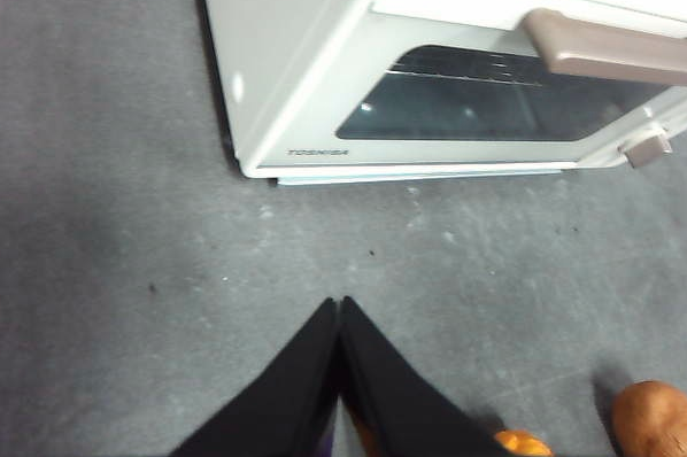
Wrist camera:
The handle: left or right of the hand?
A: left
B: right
B: right
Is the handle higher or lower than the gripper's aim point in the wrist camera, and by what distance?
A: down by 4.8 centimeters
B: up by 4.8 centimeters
B: up by 4.8 centimeters
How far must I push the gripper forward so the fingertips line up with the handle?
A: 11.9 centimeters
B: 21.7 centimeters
A: 11.9 centimeters
